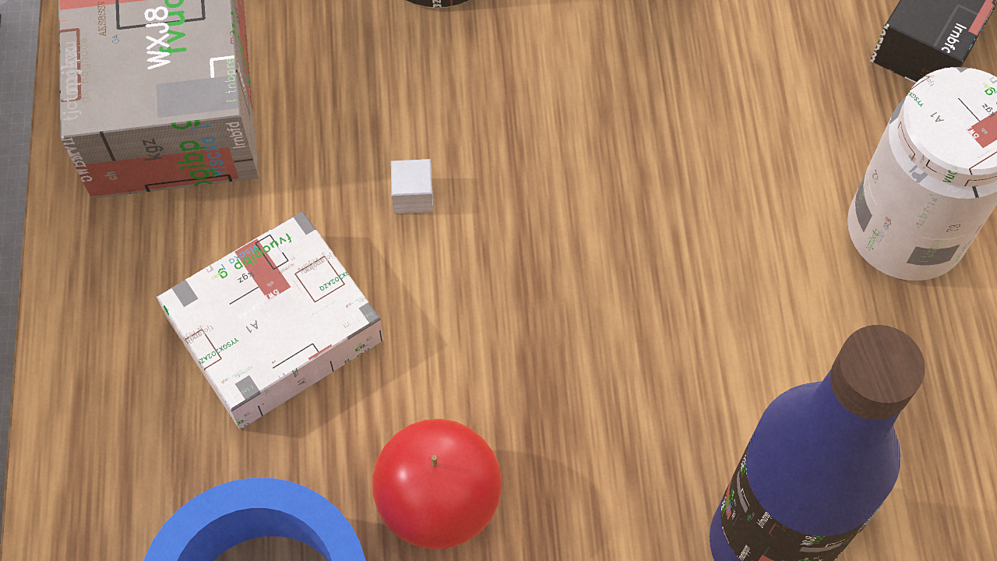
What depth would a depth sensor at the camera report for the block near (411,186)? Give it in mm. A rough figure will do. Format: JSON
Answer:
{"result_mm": 783}
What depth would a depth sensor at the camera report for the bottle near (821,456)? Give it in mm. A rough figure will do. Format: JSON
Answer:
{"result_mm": 560}
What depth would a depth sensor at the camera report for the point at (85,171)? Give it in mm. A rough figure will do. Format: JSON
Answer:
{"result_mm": 777}
